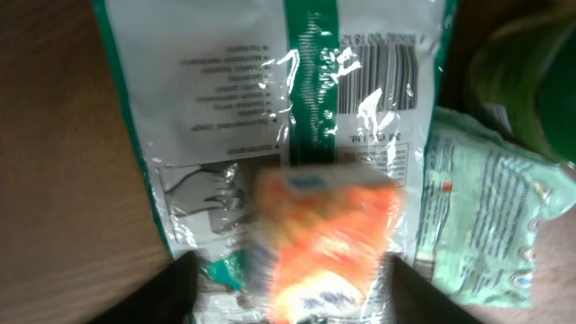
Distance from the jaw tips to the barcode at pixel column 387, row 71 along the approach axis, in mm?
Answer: 56
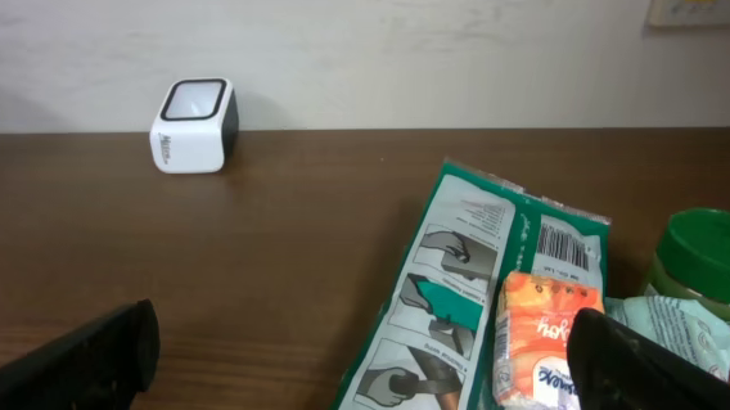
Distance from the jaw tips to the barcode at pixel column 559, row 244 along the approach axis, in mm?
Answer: 184
